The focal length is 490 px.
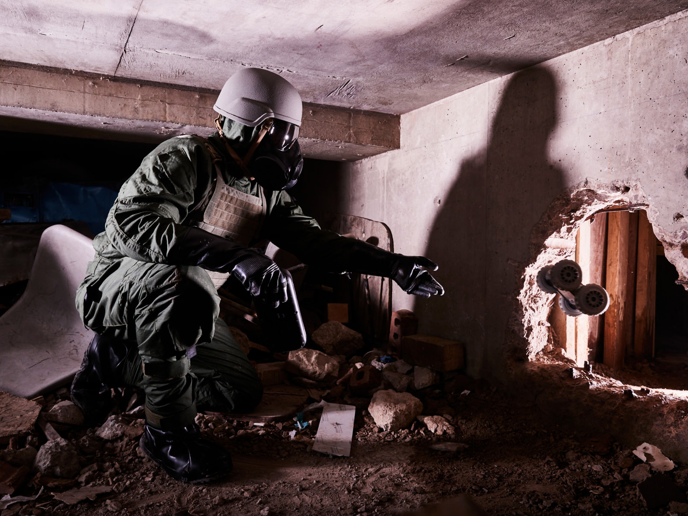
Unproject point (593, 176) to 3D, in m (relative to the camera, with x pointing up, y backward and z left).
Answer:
(0.45, -2.72, -1.36)

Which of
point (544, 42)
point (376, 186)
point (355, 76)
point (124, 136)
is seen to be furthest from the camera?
point (376, 186)

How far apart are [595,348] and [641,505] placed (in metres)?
2.51

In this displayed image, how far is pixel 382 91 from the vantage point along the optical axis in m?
3.58

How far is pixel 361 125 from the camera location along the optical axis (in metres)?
4.11

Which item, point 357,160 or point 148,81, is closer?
point 148,81

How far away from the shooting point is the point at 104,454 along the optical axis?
2.39 m

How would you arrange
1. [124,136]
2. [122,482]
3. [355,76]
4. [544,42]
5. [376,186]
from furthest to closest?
[376,186], [124,136], [355,76], [544,42], [122,482]

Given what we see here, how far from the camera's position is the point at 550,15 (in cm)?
234

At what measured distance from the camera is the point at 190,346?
2220 mm

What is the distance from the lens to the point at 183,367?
225 centimetres

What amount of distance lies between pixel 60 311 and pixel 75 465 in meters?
1.86

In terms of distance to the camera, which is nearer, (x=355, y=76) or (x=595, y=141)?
(x=595, y=141)

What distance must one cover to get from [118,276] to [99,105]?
4.96 ft

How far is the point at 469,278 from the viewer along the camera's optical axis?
353cm

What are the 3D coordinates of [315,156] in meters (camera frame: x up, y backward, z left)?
(0.97, -4.68, 0.27)

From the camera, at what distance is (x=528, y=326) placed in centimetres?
317

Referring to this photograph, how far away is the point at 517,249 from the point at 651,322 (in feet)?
8.38

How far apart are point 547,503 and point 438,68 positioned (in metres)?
2.44

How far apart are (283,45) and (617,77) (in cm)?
179

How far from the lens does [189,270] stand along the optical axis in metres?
2.21

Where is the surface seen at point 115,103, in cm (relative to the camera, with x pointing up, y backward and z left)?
(106, -330, 157)
